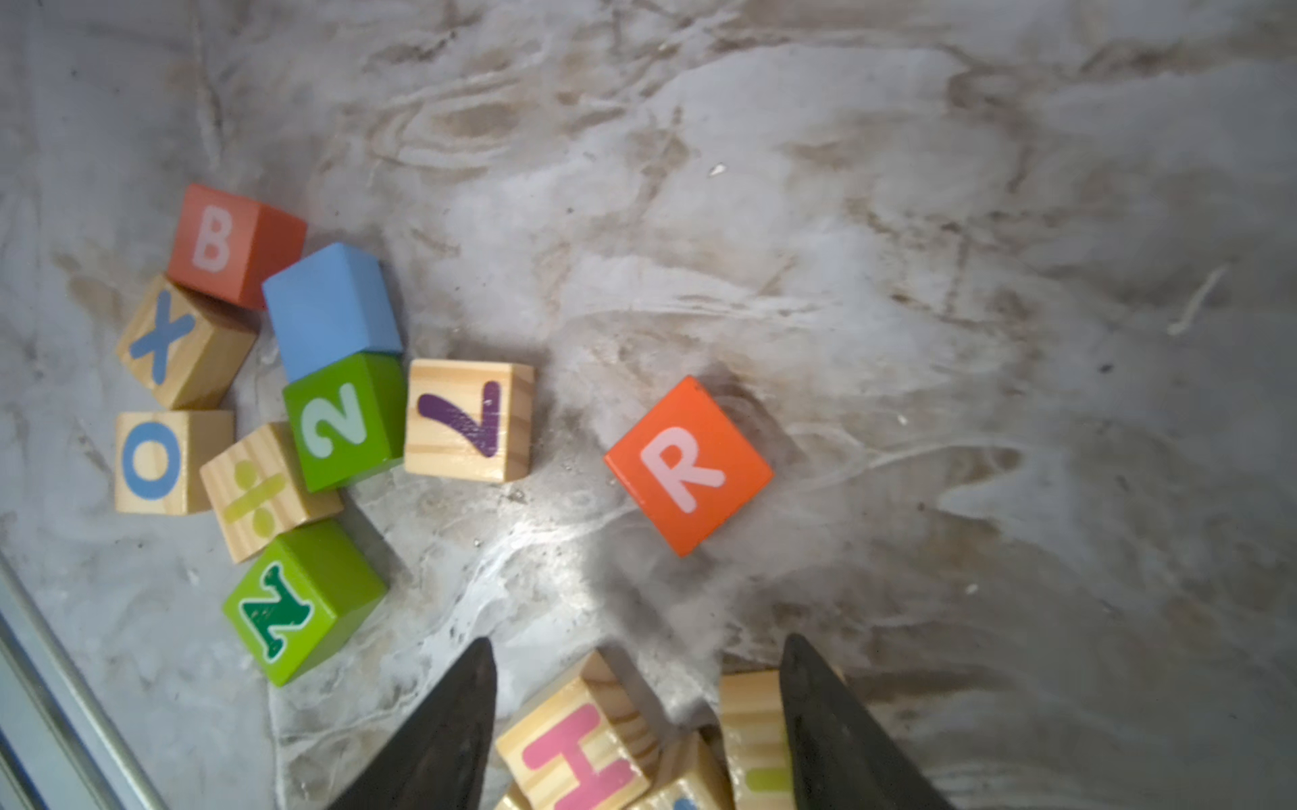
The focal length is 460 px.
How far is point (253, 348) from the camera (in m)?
0.151
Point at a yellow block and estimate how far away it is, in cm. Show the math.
Pixel: (263, 501)
Opposite edges: (242, 440), (287, 530)
Apparent span = √((287 − 242)² + (530 − 440)²) = 101 px
Physical span ≈ 2.9 cm
Distance = focal length × physical span ÷ apparent span = 460 × 2.9 ÷ 101 = 13.2 cm
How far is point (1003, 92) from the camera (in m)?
0.108
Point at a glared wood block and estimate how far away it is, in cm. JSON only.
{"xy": [169, 443], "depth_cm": 14.0}
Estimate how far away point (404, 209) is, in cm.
14.0
